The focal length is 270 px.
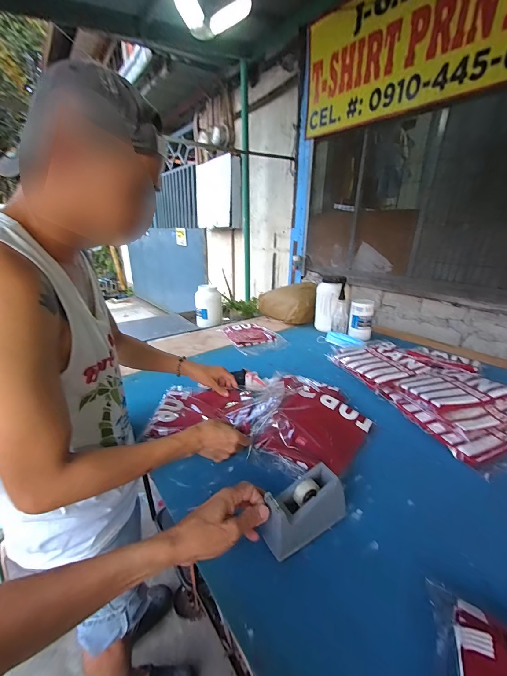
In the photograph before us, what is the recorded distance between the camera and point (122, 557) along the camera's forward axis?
31.2 cm

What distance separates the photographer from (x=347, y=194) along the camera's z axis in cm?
220.7

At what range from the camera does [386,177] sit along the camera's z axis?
1.45 m

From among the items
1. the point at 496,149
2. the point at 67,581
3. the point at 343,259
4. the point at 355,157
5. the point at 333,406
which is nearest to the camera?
the point at 67,581

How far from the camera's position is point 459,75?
1096 mm

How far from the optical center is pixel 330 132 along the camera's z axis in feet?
5.32

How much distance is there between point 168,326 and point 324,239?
1159 millimetres

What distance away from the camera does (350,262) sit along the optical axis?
1717 mm

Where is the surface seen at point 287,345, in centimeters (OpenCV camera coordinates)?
(14.5, 3.1, 115.7)

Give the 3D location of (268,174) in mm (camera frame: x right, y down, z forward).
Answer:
(118, -1272, 2118)

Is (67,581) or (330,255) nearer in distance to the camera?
(67,581)

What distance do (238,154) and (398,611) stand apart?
8.999 feet

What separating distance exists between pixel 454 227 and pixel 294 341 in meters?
0.93

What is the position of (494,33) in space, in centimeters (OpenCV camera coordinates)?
(89.0, -112.5, 100.4)

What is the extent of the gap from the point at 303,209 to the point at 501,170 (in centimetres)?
100.0

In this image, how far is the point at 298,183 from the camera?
1.81m

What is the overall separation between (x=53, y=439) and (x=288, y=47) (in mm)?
2517

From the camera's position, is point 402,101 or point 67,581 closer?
point 67,581

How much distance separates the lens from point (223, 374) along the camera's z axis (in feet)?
2.55

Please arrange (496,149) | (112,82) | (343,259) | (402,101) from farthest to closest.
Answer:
1. (343,259)
2. (402,101)
3. (496,149)
4. (112,82)

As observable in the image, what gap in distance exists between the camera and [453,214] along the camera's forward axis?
126.1cm

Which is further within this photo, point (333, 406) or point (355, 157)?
point (355, 157)

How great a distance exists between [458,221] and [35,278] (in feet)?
5.24
